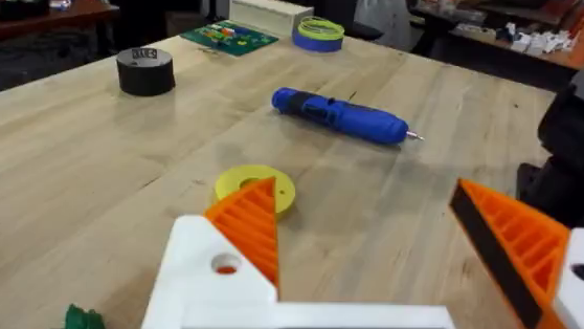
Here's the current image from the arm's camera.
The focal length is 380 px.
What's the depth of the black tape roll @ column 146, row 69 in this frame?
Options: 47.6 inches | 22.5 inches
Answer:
22.5 inches
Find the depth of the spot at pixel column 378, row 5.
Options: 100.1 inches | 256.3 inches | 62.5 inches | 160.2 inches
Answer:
62.5 inches
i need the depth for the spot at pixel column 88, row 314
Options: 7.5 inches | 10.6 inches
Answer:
10.6 inches
